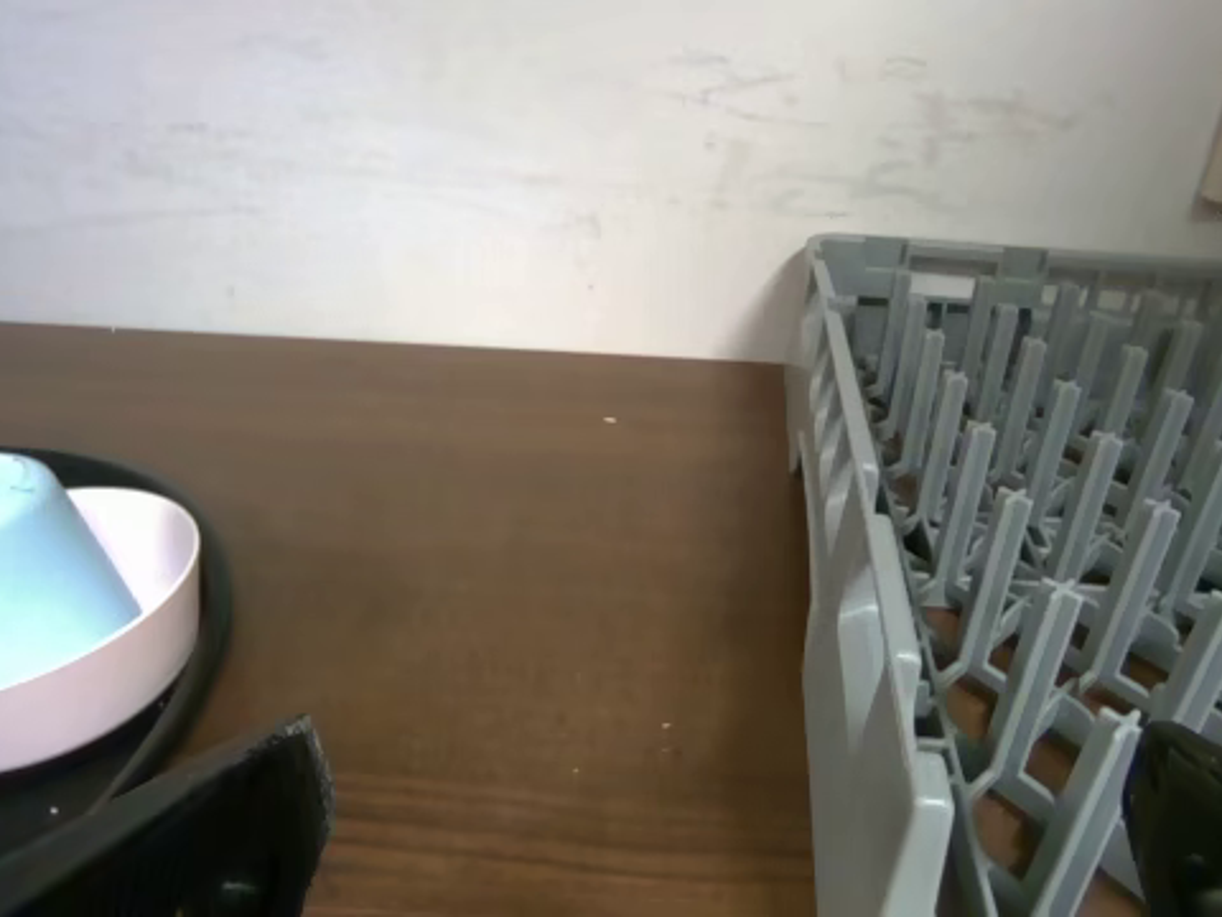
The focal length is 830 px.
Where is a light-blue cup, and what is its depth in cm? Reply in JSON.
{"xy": [19, 594], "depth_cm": 26.5}
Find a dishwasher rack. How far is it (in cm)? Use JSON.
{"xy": [1009, 403], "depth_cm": 50.0}
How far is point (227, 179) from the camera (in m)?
0.561
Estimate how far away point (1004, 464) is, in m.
0.494
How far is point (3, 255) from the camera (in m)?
0.592
